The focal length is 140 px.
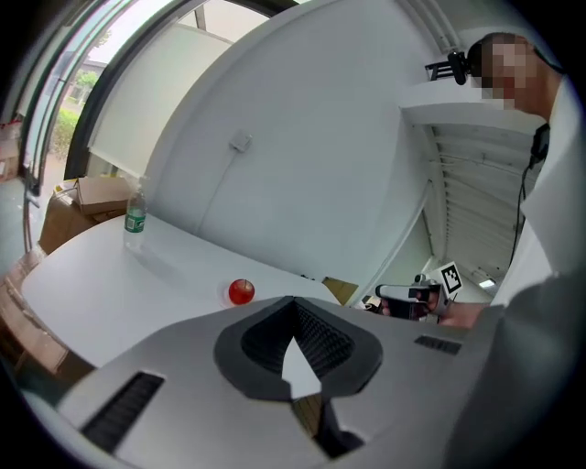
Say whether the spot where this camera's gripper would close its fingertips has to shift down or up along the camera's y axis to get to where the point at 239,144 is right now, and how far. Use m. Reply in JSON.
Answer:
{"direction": "up", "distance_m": 0.460}

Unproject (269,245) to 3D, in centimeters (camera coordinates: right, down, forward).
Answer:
(-14.2, 7.2, 82.7)

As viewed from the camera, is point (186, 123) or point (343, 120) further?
point (343, 120)

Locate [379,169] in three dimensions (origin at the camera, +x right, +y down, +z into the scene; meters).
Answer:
(0.688, -0.511, 0.937)

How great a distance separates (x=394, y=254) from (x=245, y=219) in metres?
1.749

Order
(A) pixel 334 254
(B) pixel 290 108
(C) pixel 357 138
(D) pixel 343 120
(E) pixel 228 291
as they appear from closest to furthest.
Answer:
(E) pixel 228 291 → (B) pixel 290 108 → (D) pixel 343 120 → (C) pixel 357 138 → (A) pixel 334 254

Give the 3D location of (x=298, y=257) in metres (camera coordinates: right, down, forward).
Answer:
(0.042, 0.173, 0.953)

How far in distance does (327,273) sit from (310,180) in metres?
0.773

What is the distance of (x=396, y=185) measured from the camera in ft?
3.602

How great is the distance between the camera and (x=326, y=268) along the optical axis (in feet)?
3.654

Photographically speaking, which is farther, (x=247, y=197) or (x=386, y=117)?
(x=386, y=117)

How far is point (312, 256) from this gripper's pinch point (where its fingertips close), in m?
0.903

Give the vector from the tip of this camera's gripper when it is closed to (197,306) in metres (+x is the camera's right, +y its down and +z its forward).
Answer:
(-0.262, 0.142, 0.189)

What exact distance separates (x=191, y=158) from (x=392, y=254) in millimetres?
2069

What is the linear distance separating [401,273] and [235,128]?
3852 mm

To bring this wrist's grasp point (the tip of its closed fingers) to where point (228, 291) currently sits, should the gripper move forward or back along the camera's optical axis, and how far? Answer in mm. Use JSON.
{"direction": "forward", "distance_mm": 300}

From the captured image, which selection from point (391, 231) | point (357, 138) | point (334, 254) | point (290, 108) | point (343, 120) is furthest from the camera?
point (391, 231)

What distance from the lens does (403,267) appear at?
103.42 inches

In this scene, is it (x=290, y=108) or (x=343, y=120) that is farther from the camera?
(x=343, y=120)

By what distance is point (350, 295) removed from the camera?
1449 millimetres

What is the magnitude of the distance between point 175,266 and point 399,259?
128.06 inches

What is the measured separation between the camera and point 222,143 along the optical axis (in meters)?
0.530

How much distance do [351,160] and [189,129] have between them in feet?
3.043

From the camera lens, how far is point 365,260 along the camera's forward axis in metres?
1.329

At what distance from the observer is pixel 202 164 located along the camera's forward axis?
0.532 meters

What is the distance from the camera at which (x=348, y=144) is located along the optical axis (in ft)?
2.503

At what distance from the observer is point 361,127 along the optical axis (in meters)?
0.745
